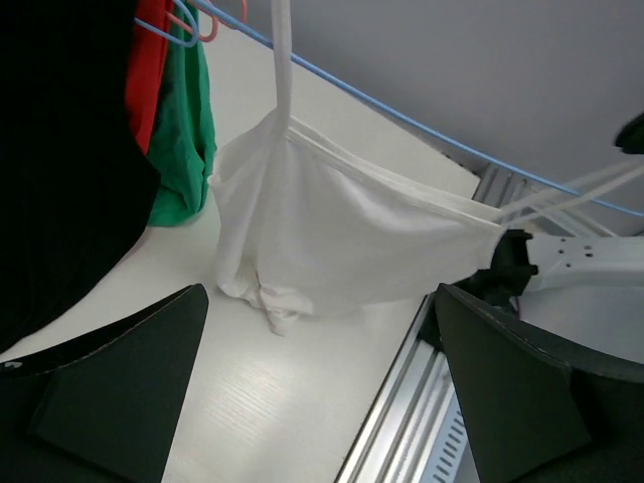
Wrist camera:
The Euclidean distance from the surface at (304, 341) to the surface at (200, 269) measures seventeen centimetres.
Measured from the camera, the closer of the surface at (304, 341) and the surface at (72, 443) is the surface at (72, 443).
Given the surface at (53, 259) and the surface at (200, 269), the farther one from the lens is the surface at (200, 269).
